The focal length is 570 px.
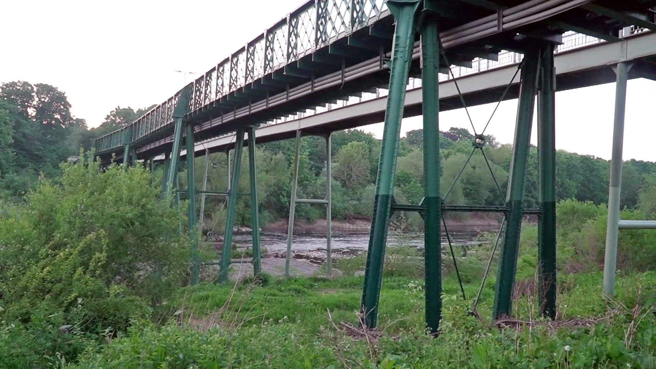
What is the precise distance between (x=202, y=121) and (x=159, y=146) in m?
8.65

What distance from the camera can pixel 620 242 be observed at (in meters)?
14.9

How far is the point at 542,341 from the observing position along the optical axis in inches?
164

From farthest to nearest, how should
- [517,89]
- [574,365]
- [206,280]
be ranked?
1. [206,280]
2. [517,89]
3. [574,365]

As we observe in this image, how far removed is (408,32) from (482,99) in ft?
17.1

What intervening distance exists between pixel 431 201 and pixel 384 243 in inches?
32.7

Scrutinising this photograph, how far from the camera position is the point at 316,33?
1064cm

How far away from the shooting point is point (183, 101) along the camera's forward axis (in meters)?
19.5

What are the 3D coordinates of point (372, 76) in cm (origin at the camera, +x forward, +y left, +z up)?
(1028, -80, 195)

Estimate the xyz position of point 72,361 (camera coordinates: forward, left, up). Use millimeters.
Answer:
(5430, 2425, -1683)

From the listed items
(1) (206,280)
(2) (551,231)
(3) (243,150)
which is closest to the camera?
(2) (551,231)

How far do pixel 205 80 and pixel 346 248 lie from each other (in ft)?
48.6

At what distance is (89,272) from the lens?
7.79 meters

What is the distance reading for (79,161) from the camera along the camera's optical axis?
9.70m

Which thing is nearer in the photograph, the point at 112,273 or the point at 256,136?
the point at 112,273

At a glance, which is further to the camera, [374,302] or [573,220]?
[573,220]

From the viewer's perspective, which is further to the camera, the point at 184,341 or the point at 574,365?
the point at 184,341

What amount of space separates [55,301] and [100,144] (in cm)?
4123

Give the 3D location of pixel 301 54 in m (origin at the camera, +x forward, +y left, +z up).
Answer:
(11.32, 0.53, 2.57)

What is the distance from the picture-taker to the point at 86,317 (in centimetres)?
717

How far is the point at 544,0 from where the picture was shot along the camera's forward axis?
654 cm

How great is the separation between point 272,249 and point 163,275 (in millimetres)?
22462

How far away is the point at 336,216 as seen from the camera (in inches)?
1681
